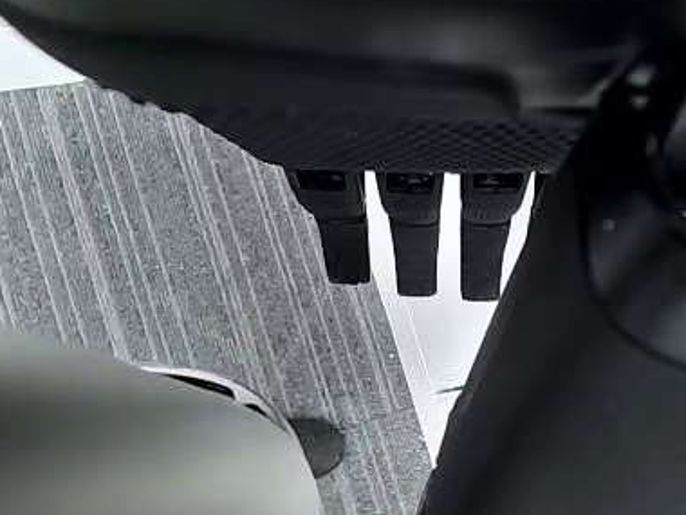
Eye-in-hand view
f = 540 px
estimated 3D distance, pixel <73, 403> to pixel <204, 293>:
22.0 in
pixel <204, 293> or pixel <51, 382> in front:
Pixel <51, 382>
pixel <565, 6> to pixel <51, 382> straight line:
2.9 in
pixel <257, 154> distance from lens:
3.3 in
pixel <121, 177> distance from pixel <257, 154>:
24.0 in
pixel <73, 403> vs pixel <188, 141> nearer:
Pixel <73, 403>
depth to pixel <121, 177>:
25.6 in
